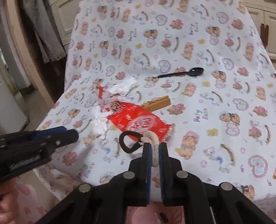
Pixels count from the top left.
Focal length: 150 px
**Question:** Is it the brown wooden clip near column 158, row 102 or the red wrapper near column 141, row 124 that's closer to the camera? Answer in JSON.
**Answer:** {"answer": "red wrapper"}

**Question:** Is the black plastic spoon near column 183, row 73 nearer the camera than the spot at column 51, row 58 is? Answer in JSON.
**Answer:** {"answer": true}

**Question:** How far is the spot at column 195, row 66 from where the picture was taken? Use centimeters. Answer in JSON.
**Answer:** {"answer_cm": 32}

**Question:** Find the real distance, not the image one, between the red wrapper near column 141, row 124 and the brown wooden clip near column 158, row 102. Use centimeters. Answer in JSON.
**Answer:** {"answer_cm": 6}

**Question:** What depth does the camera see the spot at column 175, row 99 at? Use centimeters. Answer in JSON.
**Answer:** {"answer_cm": 27}

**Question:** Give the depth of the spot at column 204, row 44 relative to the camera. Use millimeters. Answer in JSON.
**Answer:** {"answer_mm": 305}

